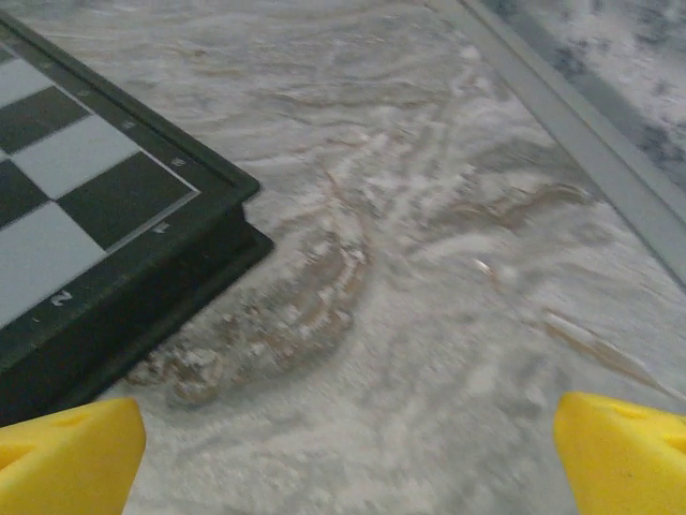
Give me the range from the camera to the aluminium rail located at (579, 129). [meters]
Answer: 0.267
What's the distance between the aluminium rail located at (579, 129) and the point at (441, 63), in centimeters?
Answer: 10.4
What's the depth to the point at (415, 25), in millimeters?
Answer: 331
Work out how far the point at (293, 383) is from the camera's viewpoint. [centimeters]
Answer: 16.1
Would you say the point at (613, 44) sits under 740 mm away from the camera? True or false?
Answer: True.
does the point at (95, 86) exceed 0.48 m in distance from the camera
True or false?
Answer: False.
